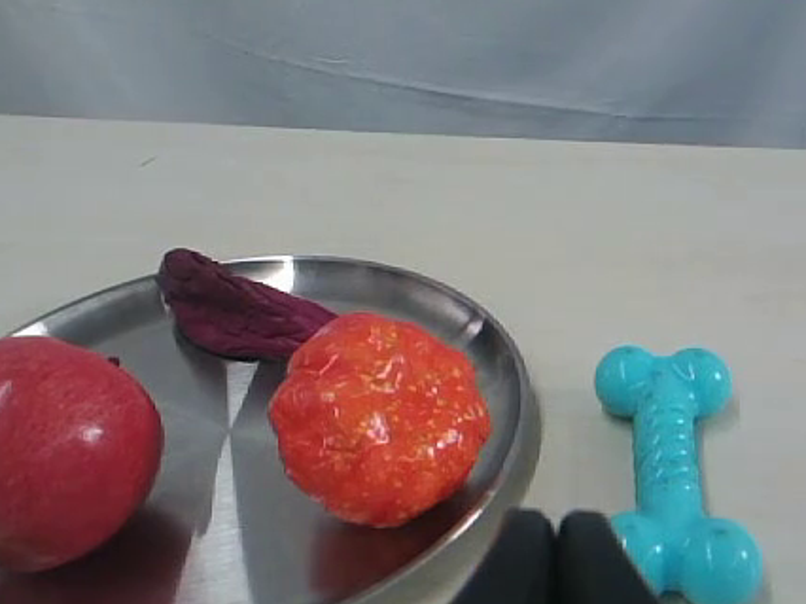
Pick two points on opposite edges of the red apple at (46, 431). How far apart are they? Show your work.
True size ~ 8.2 cm
Endpoints: (46, 337), (46, 568)
Size in the image = 568 - 337 = 231 px
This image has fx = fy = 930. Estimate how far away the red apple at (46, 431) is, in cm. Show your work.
Depth = focal length * true size / size in the image = 930 * 8.2 / 231 = 33.0 cm
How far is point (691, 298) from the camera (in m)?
0.504
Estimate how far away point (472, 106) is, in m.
1.075
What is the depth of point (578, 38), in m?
1.016
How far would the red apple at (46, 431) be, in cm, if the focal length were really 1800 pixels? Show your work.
Depth = focal length * true size / size in the image = 1800 * 8.2 / 231 = 63.9 cm
